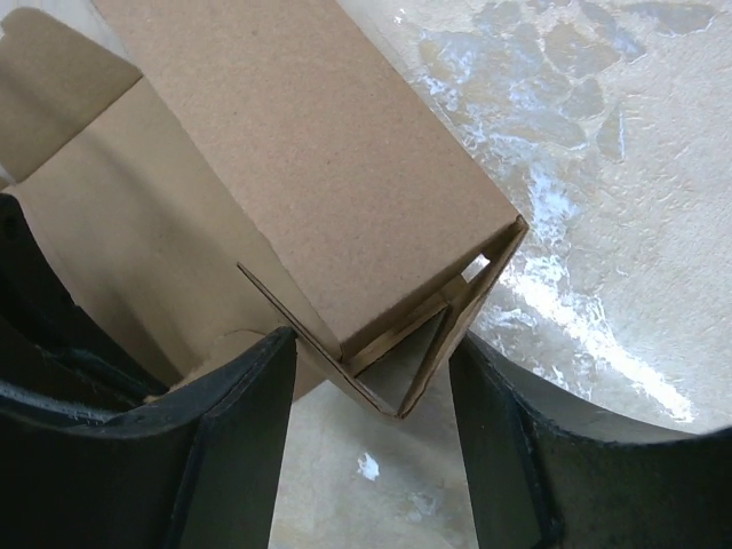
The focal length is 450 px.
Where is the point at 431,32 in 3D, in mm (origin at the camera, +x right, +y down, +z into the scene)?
(25, -109, 196)

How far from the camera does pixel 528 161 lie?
0.184m

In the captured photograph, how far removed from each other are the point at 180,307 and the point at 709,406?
220 millimetres

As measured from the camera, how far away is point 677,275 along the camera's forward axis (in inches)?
6.71

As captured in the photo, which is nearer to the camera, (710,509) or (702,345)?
(710,509)

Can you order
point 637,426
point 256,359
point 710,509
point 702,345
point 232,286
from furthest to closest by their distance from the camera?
point 232,286 > point 702,345 > point 256,359 > point 637,426 > point 710,509

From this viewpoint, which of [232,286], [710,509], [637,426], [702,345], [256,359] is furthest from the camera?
[232,286]

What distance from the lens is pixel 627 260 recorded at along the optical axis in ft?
0.571

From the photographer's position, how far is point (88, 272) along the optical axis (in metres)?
0.214

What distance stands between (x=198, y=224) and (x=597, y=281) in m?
0.174

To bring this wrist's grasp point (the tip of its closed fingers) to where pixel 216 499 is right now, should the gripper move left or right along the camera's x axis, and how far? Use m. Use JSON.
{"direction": "left", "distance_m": 0.026}

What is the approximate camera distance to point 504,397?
0.087 m

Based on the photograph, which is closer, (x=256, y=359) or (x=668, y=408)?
(x=256, y=359)

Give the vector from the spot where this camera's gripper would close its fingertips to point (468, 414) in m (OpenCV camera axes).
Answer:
(0.026, 0.017, -0.031)

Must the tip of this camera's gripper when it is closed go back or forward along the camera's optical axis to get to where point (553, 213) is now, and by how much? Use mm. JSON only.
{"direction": "forward", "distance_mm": 31}

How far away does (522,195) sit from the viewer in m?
0.184

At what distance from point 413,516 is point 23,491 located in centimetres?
16.8

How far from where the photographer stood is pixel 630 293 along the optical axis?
0.567ft

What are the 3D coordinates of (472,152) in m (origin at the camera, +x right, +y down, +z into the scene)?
(0.041, -0.054, 0.189)

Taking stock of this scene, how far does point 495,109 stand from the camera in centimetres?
18.8

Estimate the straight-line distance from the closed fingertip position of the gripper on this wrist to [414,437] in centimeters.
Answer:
6.0

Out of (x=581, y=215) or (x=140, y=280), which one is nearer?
(x=581, y=215)

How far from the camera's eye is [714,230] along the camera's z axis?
0.169m

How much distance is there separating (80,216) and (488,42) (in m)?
0.206

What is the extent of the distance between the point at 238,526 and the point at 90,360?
0.103 metres

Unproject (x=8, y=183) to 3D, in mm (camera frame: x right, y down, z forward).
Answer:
(-185, -50, 225)

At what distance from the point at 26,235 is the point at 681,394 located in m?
0.238
